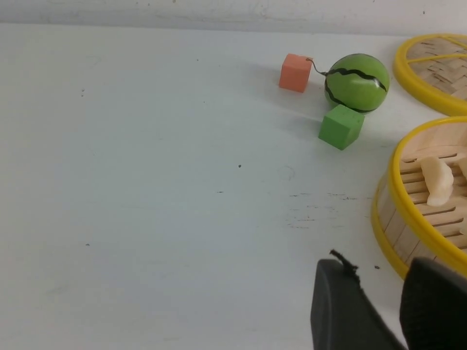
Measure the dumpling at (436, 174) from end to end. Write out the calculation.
Real size ≈ 5.0 cm
Endpoints: (434, 157), (442, 205)
Size in the image = √((442 - 434)² + (205 - 157)²) = 49 px
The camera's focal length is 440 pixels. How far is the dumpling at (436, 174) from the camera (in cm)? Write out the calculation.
Distance = focal length · real size / size in the image = 440 · 5.0 / 49 = 44.9 cm
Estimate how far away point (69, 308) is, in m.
0.364
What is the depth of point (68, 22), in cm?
73.4
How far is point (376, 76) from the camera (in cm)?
51.1
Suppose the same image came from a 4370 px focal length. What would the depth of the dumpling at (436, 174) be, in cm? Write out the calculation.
Distance = focal length · real size / size in the image = 4370 · 5.0 / 49 = 445.9 cm
